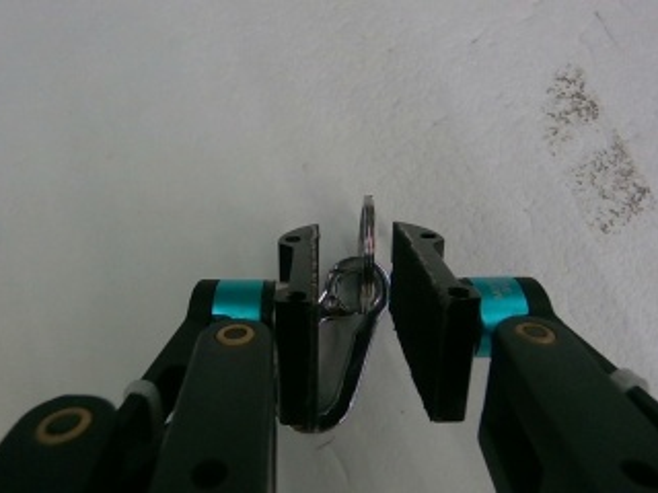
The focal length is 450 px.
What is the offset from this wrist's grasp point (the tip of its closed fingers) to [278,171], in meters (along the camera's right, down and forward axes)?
(-0.019, -0.029, 0.022)

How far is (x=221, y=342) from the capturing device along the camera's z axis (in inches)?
2.58

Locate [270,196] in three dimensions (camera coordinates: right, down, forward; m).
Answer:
(-0.018, -0.015, 0.132)

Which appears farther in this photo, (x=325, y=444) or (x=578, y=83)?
(x=578, y=83)

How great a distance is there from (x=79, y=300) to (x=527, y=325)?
4.51 inches

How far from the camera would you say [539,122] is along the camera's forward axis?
0.464 feet

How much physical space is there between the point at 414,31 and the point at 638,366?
12.0cm

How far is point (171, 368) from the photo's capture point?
6.9cm

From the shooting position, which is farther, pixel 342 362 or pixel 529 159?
pixel 529 159

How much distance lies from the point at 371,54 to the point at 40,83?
107 millimetres

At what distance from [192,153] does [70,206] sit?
3.9cm

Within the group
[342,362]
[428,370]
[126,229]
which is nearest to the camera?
[428,370]

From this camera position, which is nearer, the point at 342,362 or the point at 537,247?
the point at 342,362

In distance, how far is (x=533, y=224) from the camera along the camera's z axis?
13.4 centimetres

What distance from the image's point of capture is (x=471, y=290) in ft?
0.248

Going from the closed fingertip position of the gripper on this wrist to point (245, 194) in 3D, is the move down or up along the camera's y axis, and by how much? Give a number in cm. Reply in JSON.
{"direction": "up", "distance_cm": 2.2}

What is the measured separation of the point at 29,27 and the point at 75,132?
0.141ft

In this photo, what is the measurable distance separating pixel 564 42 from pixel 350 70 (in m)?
0.071

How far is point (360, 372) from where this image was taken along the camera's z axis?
0.110 meters

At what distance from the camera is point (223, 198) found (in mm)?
132

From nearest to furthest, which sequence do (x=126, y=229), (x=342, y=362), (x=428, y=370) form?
(x=428, y=370)
(x=342, y=362)
(x=126, y=229)

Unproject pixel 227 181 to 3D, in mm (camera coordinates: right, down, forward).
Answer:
(-31, -19, 133)

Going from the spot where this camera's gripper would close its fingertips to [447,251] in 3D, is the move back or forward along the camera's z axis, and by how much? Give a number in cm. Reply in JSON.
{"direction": "forward", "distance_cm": 1.8}

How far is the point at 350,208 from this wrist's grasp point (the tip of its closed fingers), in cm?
2.7

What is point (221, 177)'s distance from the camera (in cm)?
13.3

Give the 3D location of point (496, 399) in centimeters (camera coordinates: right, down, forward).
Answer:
(2.5, 2.3, 6.9)

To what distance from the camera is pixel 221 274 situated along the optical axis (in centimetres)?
12.7
